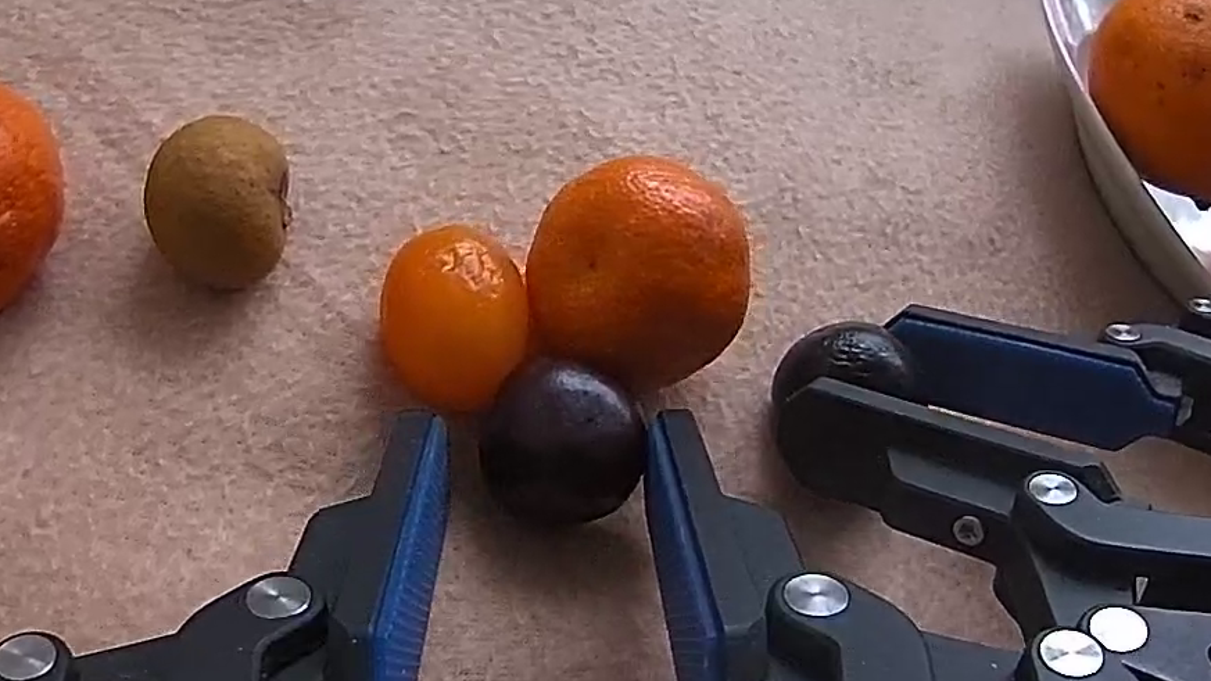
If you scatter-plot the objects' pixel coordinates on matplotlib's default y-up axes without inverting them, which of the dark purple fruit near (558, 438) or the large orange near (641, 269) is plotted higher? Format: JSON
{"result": "the dark purple fruit"}

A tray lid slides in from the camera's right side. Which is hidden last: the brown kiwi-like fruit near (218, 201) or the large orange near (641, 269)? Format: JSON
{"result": "the brown kiwi-like fruit"}

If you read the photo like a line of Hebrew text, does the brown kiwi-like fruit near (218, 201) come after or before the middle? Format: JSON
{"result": "after"}

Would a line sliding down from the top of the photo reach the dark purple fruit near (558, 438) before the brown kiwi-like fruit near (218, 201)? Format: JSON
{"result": "no"}

